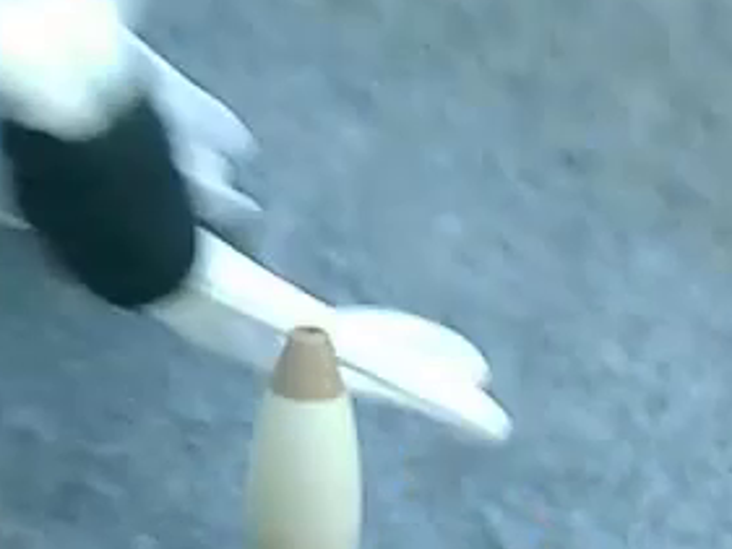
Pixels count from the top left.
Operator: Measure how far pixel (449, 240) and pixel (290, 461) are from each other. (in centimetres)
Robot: Approx. 16.3 cm
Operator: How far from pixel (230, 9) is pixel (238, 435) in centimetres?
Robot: Approx. 10.7 cm
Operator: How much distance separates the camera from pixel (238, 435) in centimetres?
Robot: Approx. 26.8 cm
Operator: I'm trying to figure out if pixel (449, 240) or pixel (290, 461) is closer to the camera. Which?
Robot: Pixel (290, 461)
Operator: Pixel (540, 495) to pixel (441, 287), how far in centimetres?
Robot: Approx. 5.3 cm
